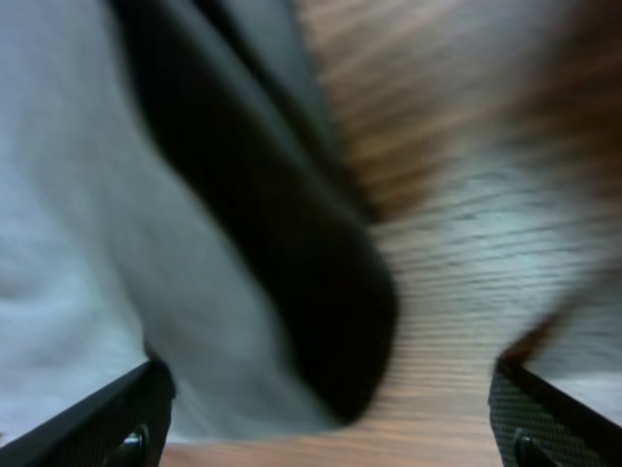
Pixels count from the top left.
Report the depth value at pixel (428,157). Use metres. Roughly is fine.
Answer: ~0.07 m
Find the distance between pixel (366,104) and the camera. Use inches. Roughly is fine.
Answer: ~3 in
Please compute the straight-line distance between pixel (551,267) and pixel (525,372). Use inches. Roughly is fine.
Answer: ~1 in
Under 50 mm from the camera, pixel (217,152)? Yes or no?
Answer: no
